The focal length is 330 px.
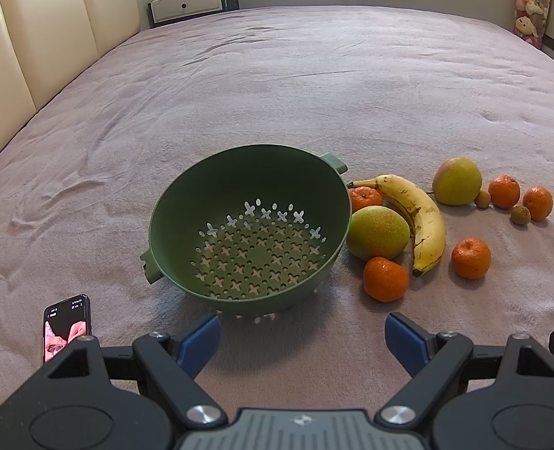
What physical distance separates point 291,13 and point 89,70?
0.89 m

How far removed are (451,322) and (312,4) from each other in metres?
2.32

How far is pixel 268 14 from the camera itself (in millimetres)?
1257

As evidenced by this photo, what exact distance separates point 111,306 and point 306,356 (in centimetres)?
22.9

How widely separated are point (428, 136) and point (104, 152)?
1.953 ft

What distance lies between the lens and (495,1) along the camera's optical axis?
5.328 feet

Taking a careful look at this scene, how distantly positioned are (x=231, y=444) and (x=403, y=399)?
39mm

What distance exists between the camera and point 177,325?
0.32 meters

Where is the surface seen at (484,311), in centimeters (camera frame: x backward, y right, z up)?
(-28.4, 21.3, -8.8)

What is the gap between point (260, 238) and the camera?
0.39 meters

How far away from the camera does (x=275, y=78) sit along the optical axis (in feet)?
2.32

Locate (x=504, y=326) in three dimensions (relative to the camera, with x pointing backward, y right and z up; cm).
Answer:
(-26.7, 23.1, -10.2)

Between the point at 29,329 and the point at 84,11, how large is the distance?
133.3 centimetres

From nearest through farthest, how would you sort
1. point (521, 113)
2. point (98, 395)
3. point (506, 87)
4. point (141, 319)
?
point (98, 395) → point (141, 319) → point (521, 113) → point (506, 87)

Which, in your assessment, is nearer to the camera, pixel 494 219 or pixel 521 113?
pixel 494 219

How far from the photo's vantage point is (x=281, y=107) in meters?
0.60

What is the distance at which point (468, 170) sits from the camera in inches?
14.29

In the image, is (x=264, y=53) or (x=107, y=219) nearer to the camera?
(x=107, y=219)

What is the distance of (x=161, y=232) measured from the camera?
320 mm

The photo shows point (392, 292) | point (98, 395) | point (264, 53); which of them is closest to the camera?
point (98, 395)

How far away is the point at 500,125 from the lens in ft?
1.67

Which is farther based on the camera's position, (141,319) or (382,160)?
(382,160)

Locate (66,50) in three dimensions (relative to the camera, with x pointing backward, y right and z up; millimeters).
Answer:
(-967, -833, 685)
